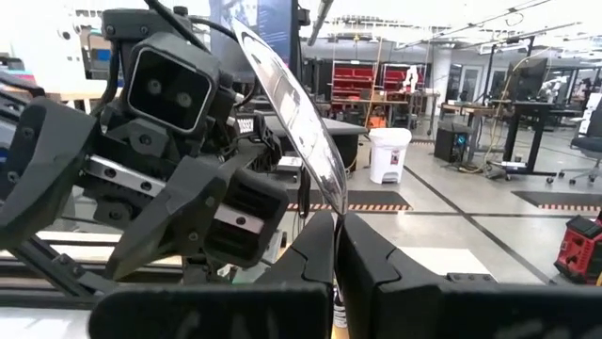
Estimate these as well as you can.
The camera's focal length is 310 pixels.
**Question:** Between the spot at (389, 291) and the white bin at (388, 154), what's closest to the camera?
**Answer:** Should be the spot at (389, 291).

**Question:** The spot at (296, 27) or the spot at (304, 151), which one's closer?
**Answer:** The spot at (304, 151) is in front.

**Question:** Estimate the real-world distance between the spot at (391, 207) and the white bin at (388, 154). (in cm) Roughly is fine.
**Answer:** About 79 cm.

**Question:** how far is it the spot at (475, 61) to the spot at (389, 291)
(in cm) Roughly is fine.
**Answer:** They're about 572 cm apart.

**Question:** Which object lies further away from the lens, the spot at (391, 207) or the spot at (160, 281)?
**Answer:** It would be the spot at (391, 207).

